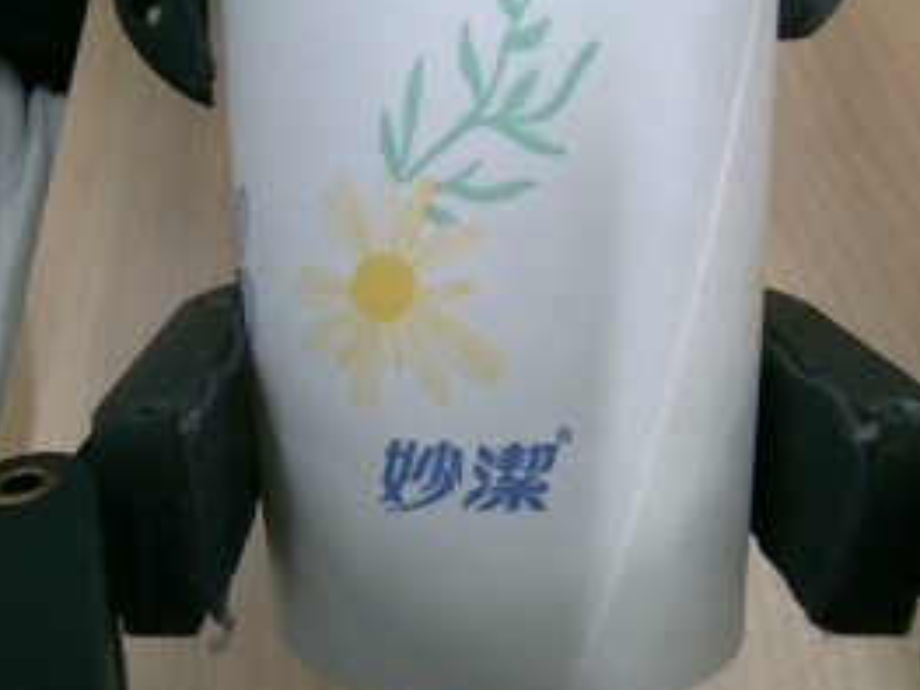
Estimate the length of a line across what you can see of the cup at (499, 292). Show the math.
Physical span ≈ 4.9 cm
Endpoints: (246, 292), (760, 292)
Span in the image = 760 − 246 = 514 px
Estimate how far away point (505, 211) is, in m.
0.062
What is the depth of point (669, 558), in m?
0.070
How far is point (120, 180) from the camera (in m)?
0.228
